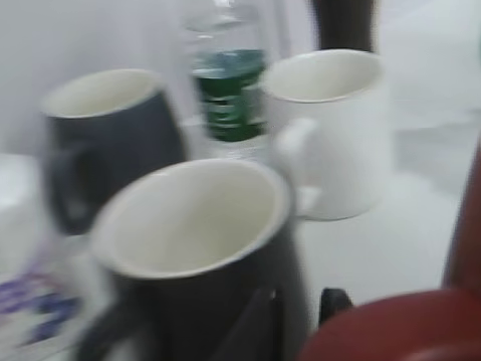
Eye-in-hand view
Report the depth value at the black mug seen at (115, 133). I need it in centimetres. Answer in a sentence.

The estimated depth of the black mug seen at (115, 133) from the camera is 30.7 centimetres.

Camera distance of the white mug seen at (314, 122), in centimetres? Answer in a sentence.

The white mug seen at (314, 122) sits 27.8 centimetres from the camera.

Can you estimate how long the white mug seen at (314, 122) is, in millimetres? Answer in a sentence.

The longest visible dimension of the white mug seen at (314, 122) is 114 millimetres.

